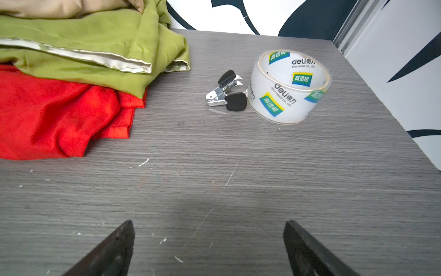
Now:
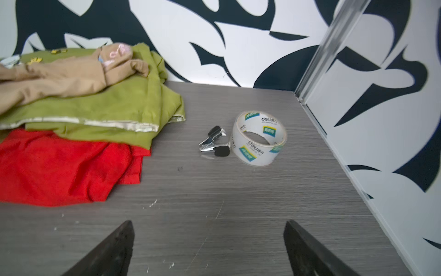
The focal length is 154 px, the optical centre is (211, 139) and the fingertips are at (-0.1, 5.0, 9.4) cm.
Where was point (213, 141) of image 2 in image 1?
[225, 92]
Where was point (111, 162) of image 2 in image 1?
[90, 109]
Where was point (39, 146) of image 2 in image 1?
out of view
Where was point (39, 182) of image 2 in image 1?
out of view
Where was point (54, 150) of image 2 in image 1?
[14, 88]
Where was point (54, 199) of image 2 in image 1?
[16, 150]
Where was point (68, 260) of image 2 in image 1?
[32, 224]
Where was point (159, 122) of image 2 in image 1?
[152, 61]
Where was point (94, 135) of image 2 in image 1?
[66, 73]
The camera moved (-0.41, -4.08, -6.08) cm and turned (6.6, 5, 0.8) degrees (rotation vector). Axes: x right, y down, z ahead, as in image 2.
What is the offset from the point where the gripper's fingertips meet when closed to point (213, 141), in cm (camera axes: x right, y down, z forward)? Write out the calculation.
Same point in image 1: (225, 92)
Lens distortion: small, but non-square pixels can throw off triangulation
Estimated depth: about 27.8 cm
Right of the camera = (x - centre x) * depth / focal length = (213 - 211) * 27.8 / 154 = 0.4 cm
Down from the camera = (y - centre y) * depth / focal length = (141 - 139) * 27.8 / 154 = 0.4 cm
Offset = (right, down, depth) - fingertips = (0.4, 0.4, 27.8) - (-0.1, 5.0, 9.4) = (0.5, -4.6, 18.4) cm
Is that point where the fingertips would close? no
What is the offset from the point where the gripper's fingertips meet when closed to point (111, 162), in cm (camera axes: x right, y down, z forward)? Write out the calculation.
Same point in image 1: (90, 109)
Lens distortion: small
With the camera's turn undone = (90, 109) rotated by (-6.6, -5, -0.8) degrees = (68, 127)
Disparity in x = 68 - 111 = -43 px
Pixels from centre = 68 - 211 = -143 px
Depth = (focal length * move right - pixels from centre * move ahead) / disparity = (154 * (-0.41) - (-143) * (-6.08)) / (-43) = (-63.14 - 869.44) / (-43) = -932.58 / (-43) = 21.7 cm
Right of the camera: about -14.1 cm
Down from the camera: about 3.0 cm
Offset = (right, down, depth) - fingertips = (-14.1, 3.0, 21.7) - (-0.1, 5.0, 9.4) = (-14.0, -2.0, 12.3) cm
Is that point where the fingertips would close? no
